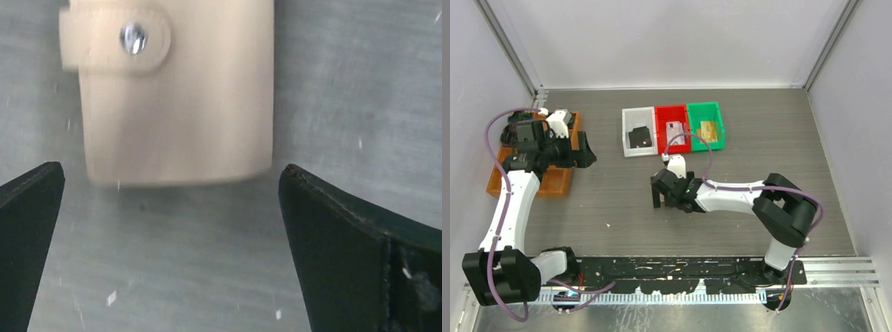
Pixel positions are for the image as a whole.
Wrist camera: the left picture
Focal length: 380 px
**Question:** How far ahead, along the approach direction, is the card holder near [185, 105] from the gripper fingers?
**Answer:** 0.9 centimeters along the approach axis.

**Question:** How far should the hand move laterally to line up with the card holder near [185, 105]?
**Answer:** Approximately 0.7 centimeters to the right.

